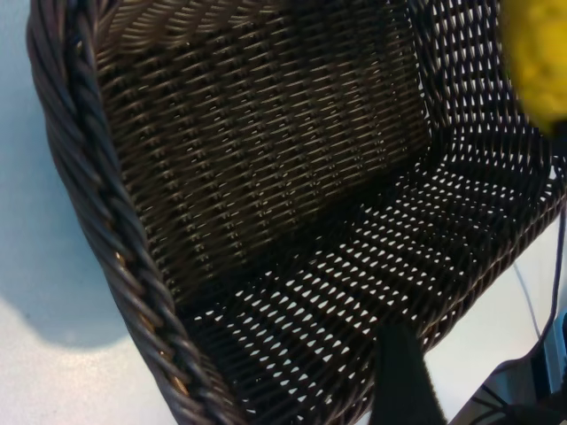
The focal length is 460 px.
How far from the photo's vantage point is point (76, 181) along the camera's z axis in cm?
9.3
